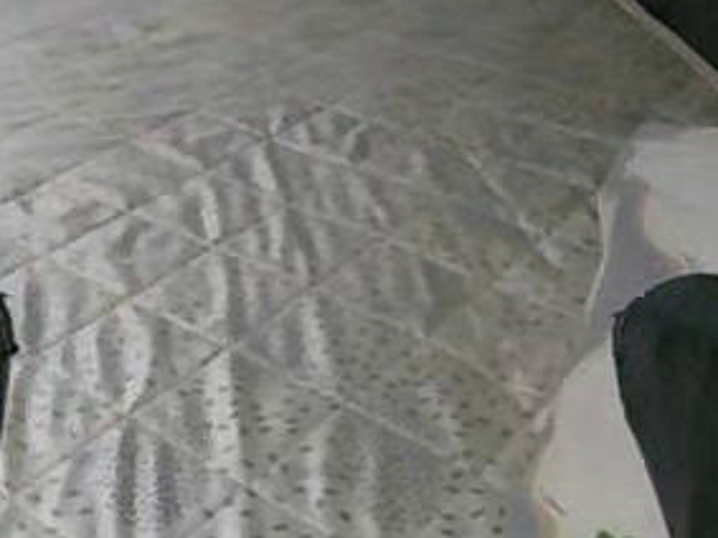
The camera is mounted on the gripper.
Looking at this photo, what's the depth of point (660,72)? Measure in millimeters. 1093 millimeters.
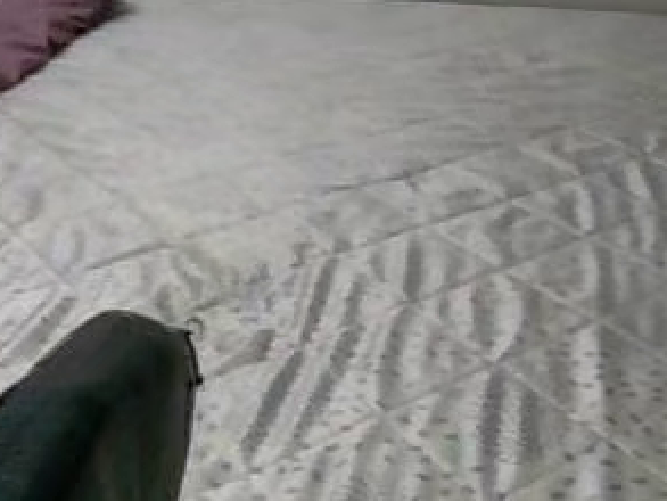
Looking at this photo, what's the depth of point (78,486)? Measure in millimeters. 69 millimeters.
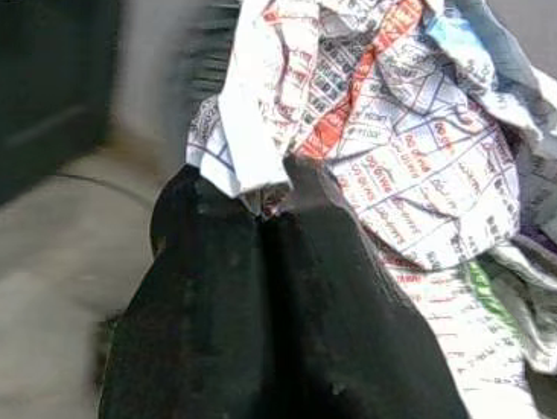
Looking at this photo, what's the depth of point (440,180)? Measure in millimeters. 136 millimeters.
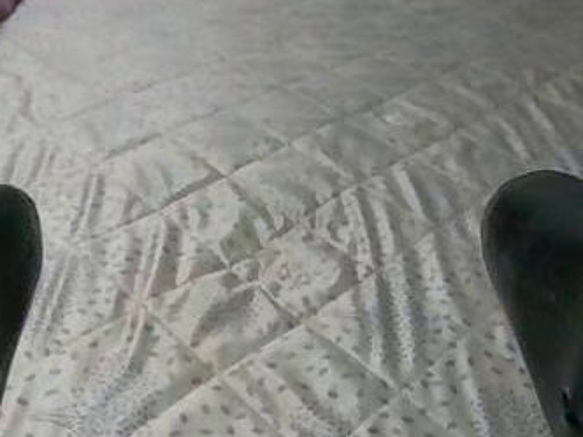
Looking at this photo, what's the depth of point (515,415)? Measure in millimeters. 544 millimeters.
